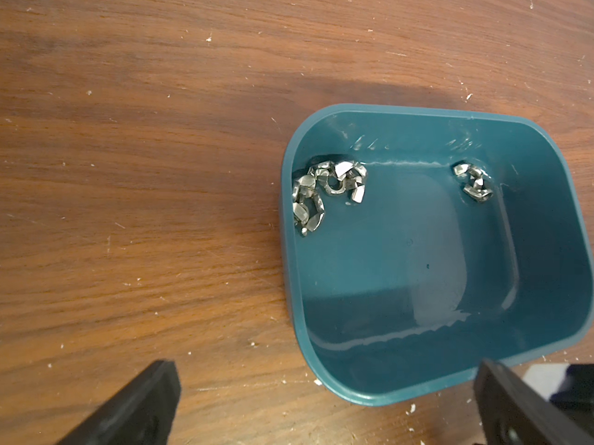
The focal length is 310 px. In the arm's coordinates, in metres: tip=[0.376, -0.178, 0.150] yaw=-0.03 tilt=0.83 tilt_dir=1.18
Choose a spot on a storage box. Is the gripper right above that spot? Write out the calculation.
Storage box: pixel (407, 113)
Where the gripper would land: (253, 326)
Error right in the image ≈ 0.085 m
Error up in the image ≈ 0.130 m
Image right, in the arm's axes = (cos(yaw), sin(yaw)) = (cos(-0.03), sin(-0.03)) = (1.000, -0.030)
Image up, in the arm's axes = (-sin(yaw), cos(yaw)) = (0.030, 1.000)
Move = error right × image right + error up × image up = 0.085 × (1.000, -0.030) + 0.130 × (0.030, 1.000) = (0.089, 0.127) m
Goal = tip + move = (0.376, -0.178) + (0.089, 0.127) = (0.465, -0.051) m
Distance to move = √(0.089² + 0.127²) = 0.155 m
Lined up (within 0.02 m)? 0.155 ≥ 0.02, so no
